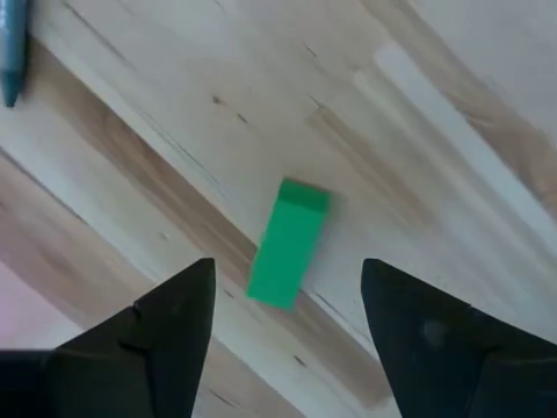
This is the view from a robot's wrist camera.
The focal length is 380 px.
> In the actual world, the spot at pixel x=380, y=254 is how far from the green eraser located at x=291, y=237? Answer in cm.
About 3.7 cm.
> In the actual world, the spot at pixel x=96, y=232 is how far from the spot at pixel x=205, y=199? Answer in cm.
About 5.0 cm.
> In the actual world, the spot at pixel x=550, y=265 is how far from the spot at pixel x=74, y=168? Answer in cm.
About 19.1 cm.
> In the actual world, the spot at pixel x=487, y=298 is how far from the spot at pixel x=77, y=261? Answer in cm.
About 17.3 cm.
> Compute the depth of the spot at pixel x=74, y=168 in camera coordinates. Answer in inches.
About 5.8 in.
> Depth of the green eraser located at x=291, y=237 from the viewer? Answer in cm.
About 14.4 cm.
